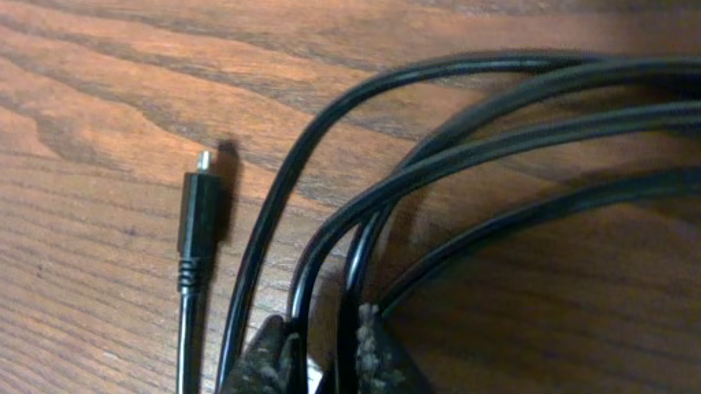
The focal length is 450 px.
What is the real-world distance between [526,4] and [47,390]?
16.8 centimetres

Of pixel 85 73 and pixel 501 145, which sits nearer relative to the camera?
pixel 501 145

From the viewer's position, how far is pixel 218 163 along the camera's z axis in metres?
0.118

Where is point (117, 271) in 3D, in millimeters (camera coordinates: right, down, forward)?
(-68, 22, 124)

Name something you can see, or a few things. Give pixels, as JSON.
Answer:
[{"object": "black cable", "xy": [199, 223]}]

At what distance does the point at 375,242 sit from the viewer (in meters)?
0.102

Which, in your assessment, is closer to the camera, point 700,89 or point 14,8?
point 700,89

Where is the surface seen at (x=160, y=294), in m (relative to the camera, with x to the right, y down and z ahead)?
(-0.053, 0.027, 0.119)

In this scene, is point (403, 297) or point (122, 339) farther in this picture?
point (122, 339)

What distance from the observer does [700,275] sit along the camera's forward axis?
3.44 inches

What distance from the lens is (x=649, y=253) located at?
0.295ft

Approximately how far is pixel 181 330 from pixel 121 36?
0.092 m

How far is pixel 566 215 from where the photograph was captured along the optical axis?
9.4 centimetres

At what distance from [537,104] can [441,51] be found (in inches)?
0.96

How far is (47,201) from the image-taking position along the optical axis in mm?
134

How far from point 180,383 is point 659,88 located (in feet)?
0.419

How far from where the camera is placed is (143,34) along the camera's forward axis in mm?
130

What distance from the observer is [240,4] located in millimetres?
122
